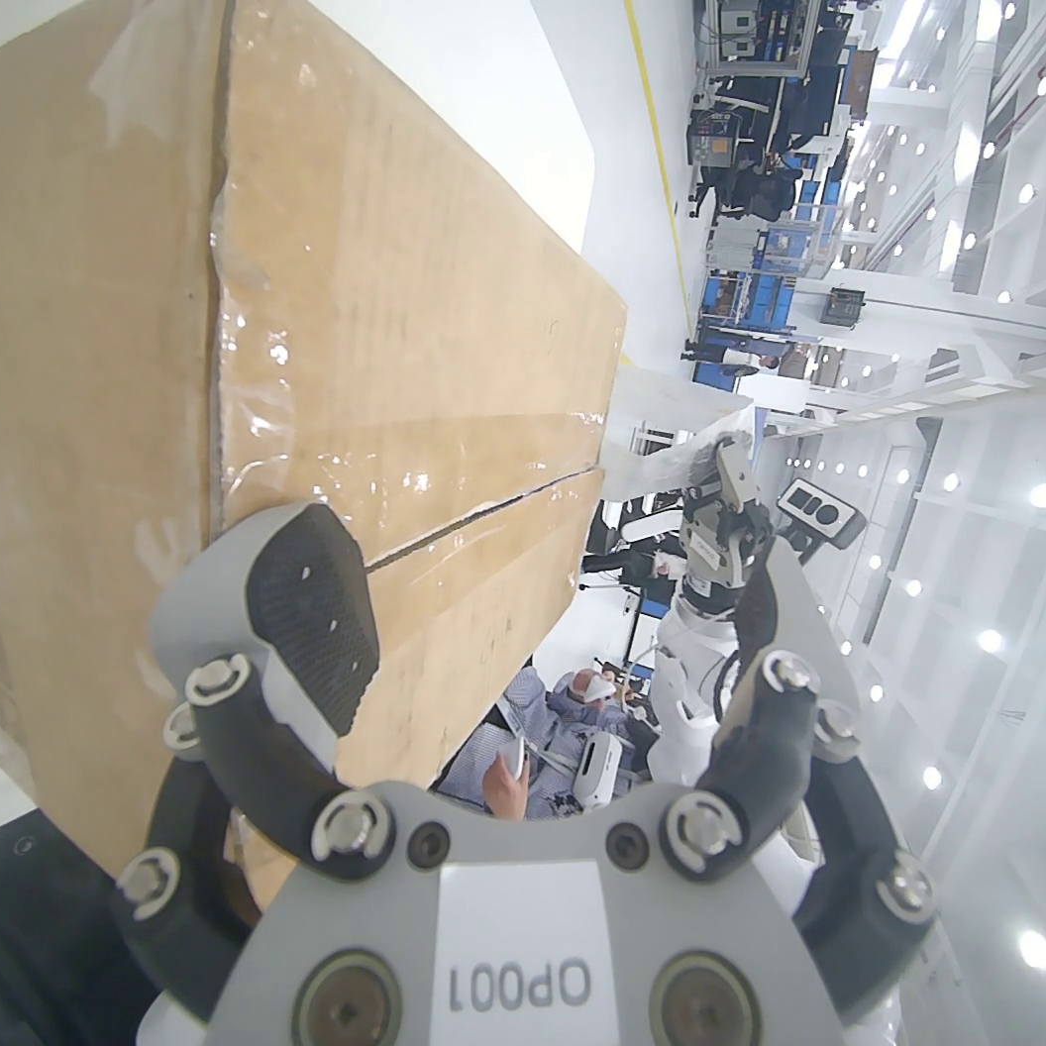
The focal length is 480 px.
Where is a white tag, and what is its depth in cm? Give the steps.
Pixel: (520, 935)
Opposite edges: (436, 953), (610, 953)
Size in pixels = 610 − 436 = 174 px
Physical size ≈ 1.9 cm
Depth = focal length × physical size ÷ size in pixels = 480 × 1.9 ÷ 174 = 5.2 cm
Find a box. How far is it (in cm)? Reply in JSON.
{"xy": [226, 277], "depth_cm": 7.3}
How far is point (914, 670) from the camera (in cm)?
591.1
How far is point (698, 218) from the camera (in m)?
5.754
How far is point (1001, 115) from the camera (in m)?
4.667
